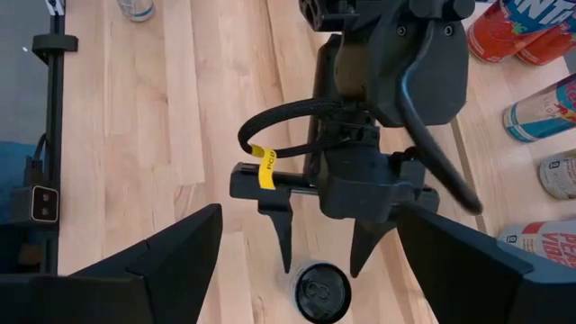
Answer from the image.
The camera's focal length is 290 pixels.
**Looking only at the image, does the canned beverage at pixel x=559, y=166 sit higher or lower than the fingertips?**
Higher

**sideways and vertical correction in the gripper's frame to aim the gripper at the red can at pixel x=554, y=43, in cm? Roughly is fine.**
32 to the right / 7 up

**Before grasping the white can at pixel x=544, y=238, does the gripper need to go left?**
No

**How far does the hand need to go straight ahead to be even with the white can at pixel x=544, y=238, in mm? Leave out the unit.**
130

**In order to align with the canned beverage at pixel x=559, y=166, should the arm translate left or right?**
right

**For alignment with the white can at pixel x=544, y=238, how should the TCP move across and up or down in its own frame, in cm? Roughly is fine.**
23 to the right / 10 down

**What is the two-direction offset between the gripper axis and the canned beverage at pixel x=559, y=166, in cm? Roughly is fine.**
30 to the right / 6 down

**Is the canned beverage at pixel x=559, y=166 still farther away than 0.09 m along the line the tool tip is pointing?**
Yes

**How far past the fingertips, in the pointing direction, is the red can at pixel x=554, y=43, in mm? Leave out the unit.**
289

